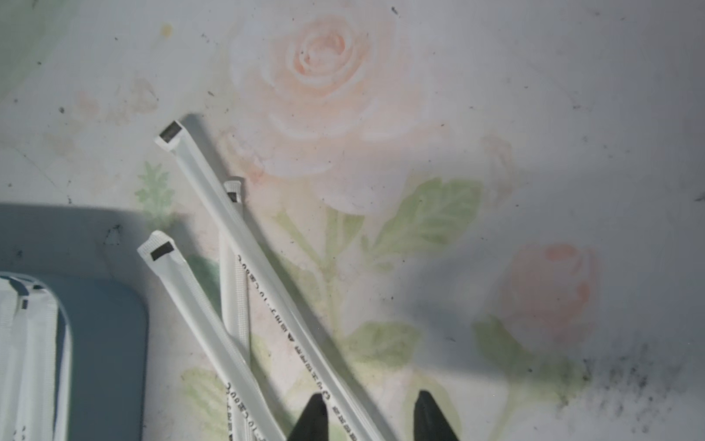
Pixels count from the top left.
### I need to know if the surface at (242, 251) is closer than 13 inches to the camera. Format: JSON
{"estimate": true}

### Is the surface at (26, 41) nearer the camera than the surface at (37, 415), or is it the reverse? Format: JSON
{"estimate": "surface at (37, 415)"}

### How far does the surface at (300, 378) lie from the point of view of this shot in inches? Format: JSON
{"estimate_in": 5.7}

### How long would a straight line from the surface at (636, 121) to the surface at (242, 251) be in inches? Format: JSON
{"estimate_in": 7.7}

